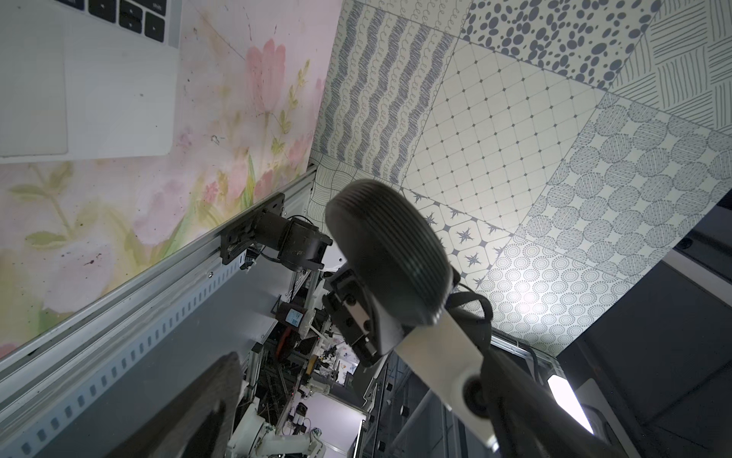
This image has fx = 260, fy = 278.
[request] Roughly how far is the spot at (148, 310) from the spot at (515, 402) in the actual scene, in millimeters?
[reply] The straight-line distance between the spot at (148, 310) and the spot at (515, 402) is 410 millimeters.
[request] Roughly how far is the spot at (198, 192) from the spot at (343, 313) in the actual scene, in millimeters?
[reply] The straight-line distance between the spot at (198, 192) and the spot at (343, 313) is 266 millimeters.
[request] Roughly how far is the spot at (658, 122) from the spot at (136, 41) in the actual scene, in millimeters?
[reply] The straight-line distance between the spot at (658, 122) and the spot at (136, 41) is 906 millimeters.
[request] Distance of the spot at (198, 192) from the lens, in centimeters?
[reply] The camera sees the spot at (198, 192) at a depth of 34.4 centimeters.
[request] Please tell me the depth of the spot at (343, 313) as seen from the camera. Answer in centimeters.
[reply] The depth of the spot at (343, 313) is 21.0 centimeters.
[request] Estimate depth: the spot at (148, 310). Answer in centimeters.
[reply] The estimated depth of the spot at (148, 310) from the camera is 32.9 centimeters.
